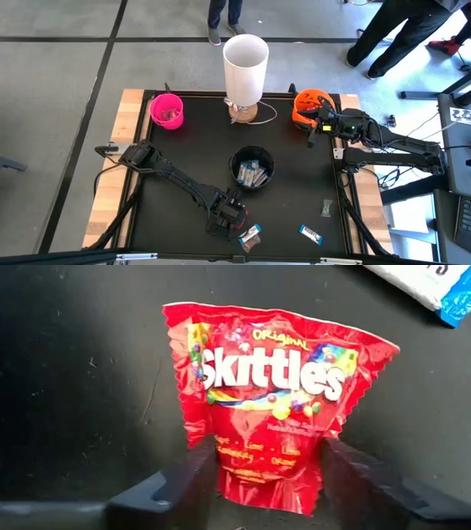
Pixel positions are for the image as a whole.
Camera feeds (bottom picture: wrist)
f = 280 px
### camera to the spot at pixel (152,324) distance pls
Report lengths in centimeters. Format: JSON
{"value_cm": 11.0}

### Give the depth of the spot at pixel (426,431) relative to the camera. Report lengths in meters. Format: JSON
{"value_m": 0.111}

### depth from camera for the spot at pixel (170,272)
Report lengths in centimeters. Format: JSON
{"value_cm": 10.9}

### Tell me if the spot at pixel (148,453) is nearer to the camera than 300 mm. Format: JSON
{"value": true}

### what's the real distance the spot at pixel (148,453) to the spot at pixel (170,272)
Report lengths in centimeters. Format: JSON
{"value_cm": 7.2}

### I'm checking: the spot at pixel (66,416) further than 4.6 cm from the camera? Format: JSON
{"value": true}

